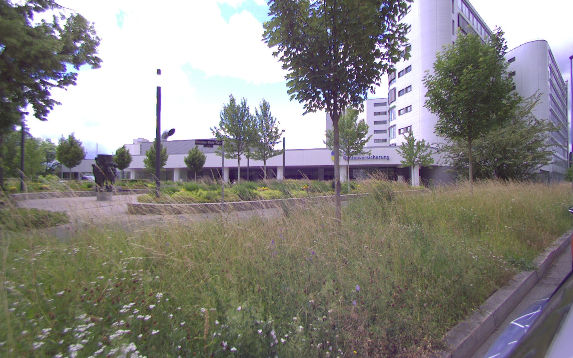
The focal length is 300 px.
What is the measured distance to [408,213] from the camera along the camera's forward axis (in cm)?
726

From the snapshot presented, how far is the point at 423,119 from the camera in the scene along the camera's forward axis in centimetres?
4626

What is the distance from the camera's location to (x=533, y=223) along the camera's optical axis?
6976 millimetres

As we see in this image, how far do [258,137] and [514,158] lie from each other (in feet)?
50.0

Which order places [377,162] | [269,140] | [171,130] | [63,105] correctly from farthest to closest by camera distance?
1. [171,130]
2. [377,162]
3. [269,140]
4. [63,105]

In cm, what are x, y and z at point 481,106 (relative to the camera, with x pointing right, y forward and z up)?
(733, 1092, 244)

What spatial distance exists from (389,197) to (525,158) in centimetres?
1306

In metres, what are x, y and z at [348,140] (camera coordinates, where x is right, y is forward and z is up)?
(4.68, 21.13, 2.41)

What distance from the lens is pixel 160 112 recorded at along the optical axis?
1360cm

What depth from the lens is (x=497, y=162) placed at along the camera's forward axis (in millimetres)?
17530

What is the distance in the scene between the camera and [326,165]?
4868cm

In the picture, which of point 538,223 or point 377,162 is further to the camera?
point 377,162

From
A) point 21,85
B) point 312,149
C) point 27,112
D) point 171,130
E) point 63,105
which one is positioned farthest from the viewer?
point 171,130

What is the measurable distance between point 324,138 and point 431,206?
14.5 m

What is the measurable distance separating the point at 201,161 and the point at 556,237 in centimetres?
3960

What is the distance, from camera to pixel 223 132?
20.6 meters

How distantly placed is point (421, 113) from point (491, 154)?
31.5m

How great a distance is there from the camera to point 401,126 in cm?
5198

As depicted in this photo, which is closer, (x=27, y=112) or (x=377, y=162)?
(x=27, y=112)

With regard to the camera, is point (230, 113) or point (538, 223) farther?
point (230, 113)

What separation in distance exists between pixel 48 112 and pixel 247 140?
36.9 feet

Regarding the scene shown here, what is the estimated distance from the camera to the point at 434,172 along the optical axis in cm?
4488

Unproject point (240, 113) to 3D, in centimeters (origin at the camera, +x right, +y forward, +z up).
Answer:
(-297, 2092, 420)
